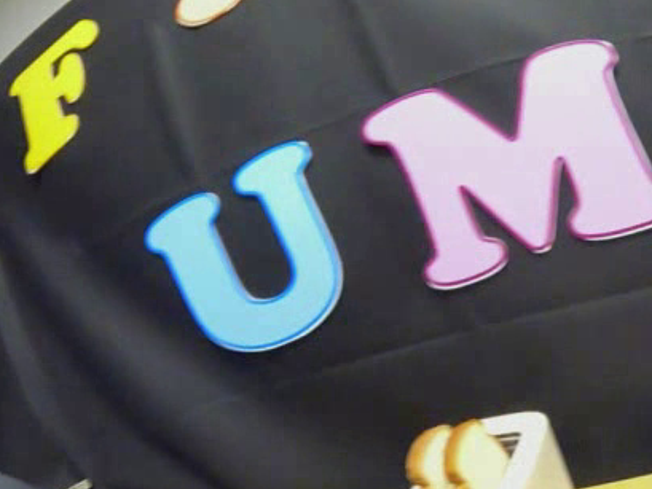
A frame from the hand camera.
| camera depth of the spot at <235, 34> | 32.4 in |
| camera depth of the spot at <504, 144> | 26.4 in |
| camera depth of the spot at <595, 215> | 24.7 in |
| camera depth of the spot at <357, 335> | 29.7 in |
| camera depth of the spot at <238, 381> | 32.8 in |
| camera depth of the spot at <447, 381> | 27.9 in |
